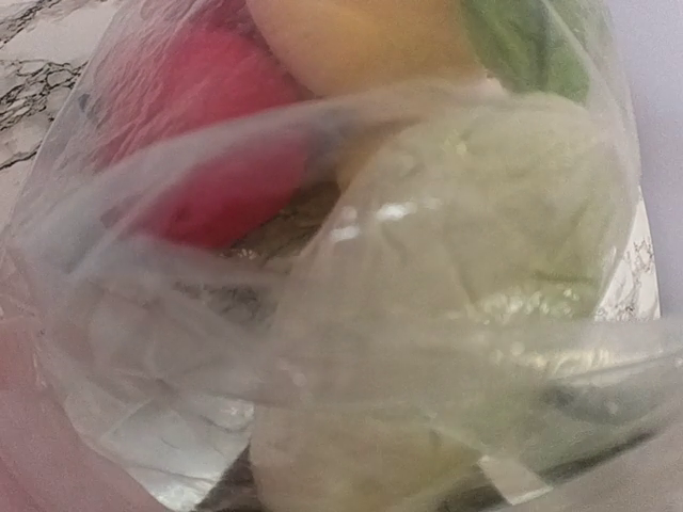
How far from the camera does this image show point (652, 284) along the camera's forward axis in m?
0.39

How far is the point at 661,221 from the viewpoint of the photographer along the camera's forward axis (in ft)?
1.31

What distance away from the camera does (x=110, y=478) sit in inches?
4.47

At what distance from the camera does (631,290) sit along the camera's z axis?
0.34m
